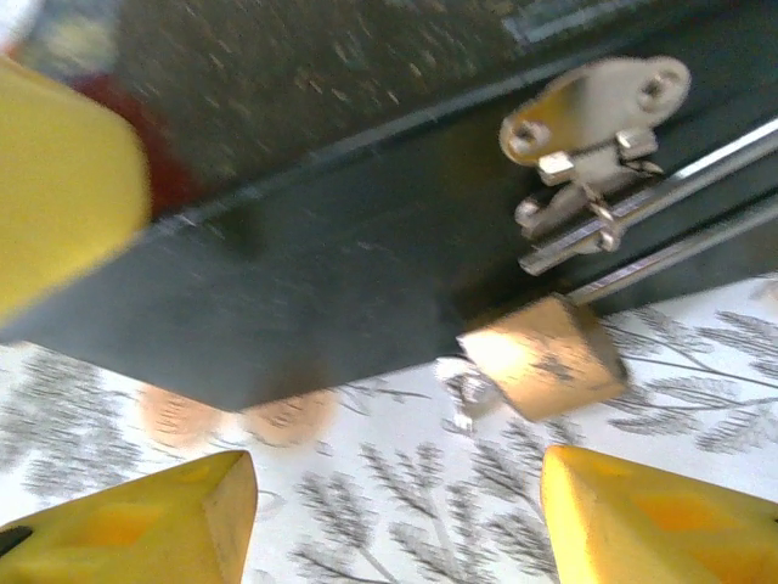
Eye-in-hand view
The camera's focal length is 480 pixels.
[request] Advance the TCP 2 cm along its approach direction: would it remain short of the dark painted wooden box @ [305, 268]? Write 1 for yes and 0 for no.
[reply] 0
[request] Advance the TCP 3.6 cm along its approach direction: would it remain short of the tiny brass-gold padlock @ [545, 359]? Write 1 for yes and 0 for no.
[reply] 0
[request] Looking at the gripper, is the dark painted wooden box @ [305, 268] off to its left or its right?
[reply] left
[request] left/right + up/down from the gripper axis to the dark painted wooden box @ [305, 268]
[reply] 1.7 cm left / 3.9 cm up
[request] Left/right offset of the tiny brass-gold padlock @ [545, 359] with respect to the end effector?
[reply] 3.2 cm right
